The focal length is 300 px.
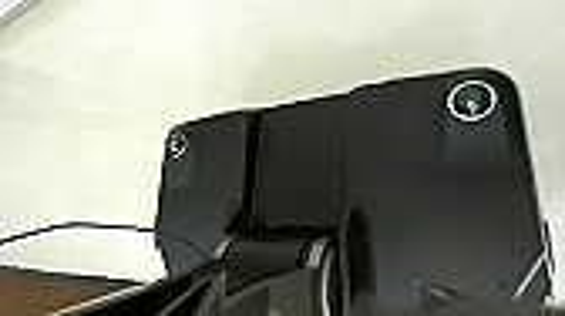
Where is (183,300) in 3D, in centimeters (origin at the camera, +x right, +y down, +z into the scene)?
(-3.9, 5.7, 12.1)

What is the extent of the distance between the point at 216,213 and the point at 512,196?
1.501ft

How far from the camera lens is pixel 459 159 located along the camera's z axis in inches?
15.91

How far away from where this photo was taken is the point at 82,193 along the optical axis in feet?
4.209

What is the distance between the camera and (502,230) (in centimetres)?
37.3

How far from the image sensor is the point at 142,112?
3.770ft

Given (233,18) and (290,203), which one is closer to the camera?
(290,203)

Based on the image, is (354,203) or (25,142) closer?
(354,203)

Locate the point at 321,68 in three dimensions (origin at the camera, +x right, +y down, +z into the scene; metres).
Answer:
(0.107, -0.244, 0.829)

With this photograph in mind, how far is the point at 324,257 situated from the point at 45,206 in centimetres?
155.4

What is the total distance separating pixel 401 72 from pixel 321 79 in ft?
0.674

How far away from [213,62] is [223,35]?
93 mm

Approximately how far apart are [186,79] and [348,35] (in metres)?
0.566

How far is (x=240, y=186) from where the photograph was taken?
56.0cm

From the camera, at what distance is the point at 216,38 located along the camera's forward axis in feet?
3.298

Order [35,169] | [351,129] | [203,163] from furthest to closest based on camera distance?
[35,169]
[203,163]
[351,129]

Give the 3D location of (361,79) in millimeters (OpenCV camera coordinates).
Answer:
(204, -202, 777)

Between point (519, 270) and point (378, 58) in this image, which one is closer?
point (519, 270)

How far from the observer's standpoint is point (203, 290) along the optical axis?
13.4 centimetres

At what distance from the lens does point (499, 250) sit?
0.372 metres

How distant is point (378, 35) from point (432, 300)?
77.3 cm

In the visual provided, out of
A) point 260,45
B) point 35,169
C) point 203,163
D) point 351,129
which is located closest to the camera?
point 351,129

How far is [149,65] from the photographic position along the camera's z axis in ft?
3.792
